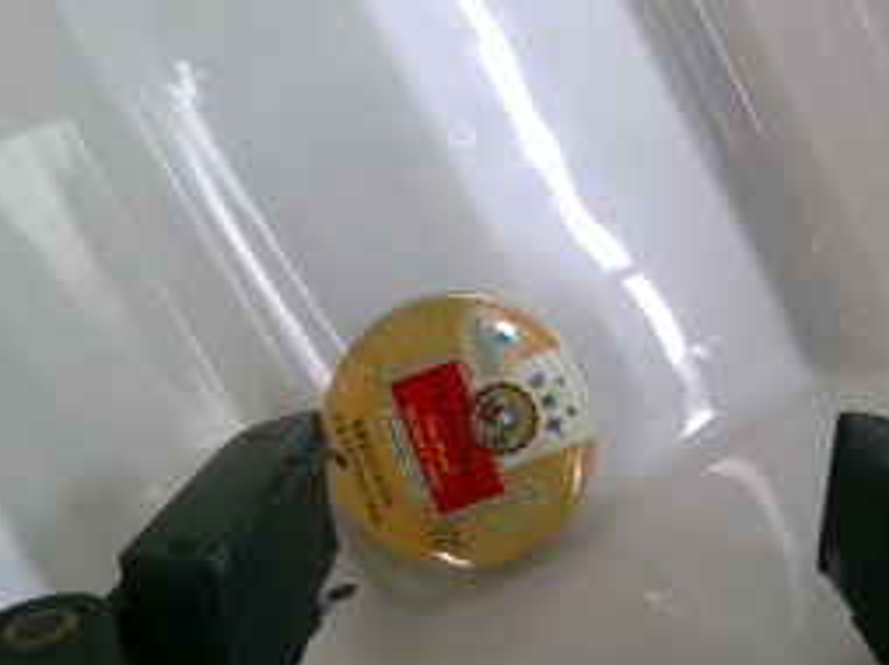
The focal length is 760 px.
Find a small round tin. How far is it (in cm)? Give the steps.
Pixel: (460, 432)
Edges: (460, 295), (460, 565)
Size in the image = 565 - 295 = 270 px
Physical size ≈ 6.6 cm
Distance = focal length * physical size / size in the image = 760 * 6.6 / 270 = 18.6 cm
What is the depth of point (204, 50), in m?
0.20
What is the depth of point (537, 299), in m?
0.21
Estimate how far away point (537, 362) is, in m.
0.18
